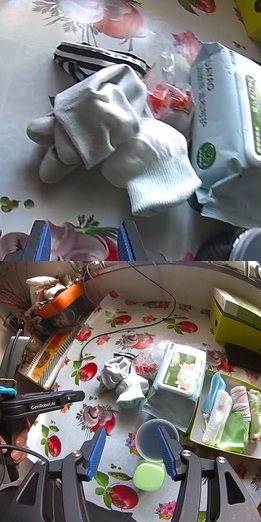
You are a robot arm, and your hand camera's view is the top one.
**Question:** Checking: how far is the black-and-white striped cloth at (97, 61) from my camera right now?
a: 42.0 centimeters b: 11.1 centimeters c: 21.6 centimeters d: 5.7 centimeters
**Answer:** c

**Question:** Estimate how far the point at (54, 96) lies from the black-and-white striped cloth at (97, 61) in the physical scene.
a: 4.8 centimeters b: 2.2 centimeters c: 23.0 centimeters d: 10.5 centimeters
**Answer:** a

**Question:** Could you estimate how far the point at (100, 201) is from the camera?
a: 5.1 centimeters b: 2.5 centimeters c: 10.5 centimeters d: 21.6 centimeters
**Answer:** d

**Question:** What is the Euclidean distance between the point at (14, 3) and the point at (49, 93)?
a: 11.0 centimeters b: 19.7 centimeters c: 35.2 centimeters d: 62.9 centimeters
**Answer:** a

